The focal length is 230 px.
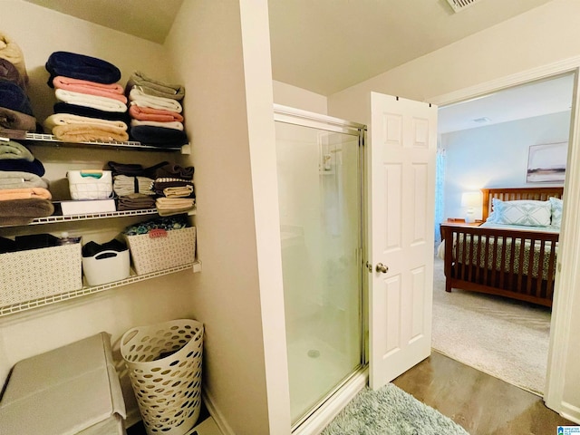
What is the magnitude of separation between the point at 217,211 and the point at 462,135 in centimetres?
557

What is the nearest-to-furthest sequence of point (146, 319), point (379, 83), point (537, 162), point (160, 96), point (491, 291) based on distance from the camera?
point (160, 96) < point (146, 319) < point (379, 83) < point (491, 291) < point (537, 162)

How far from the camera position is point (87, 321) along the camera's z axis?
1334mm

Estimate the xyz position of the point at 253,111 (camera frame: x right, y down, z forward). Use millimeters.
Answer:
(-138, -397, 875)

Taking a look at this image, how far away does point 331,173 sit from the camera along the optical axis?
1.61m

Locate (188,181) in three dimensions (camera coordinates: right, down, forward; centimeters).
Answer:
(-59, -21, 137)

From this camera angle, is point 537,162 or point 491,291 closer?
point 491,291

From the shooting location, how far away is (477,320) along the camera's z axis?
2.43m

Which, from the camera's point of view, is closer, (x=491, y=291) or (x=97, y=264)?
(x=97, y=264)

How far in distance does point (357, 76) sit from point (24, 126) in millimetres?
2259

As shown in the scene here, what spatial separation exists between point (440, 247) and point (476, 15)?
10.1ft

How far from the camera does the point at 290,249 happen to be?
143 centimetres

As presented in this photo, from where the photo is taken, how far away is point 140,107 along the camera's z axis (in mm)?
1188

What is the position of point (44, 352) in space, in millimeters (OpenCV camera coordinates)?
(-1281, 703, 1217)

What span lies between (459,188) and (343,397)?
5005mm

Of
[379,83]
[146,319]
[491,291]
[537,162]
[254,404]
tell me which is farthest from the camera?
[537,162]

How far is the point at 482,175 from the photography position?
4574 mm

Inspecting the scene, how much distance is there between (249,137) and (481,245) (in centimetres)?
323

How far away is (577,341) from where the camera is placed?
1337mm

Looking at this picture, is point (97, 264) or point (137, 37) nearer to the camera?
point (97, 264)

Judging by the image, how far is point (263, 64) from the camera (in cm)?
88

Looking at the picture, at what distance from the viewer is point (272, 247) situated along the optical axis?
0.96 m

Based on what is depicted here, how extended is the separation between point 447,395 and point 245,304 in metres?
1.60
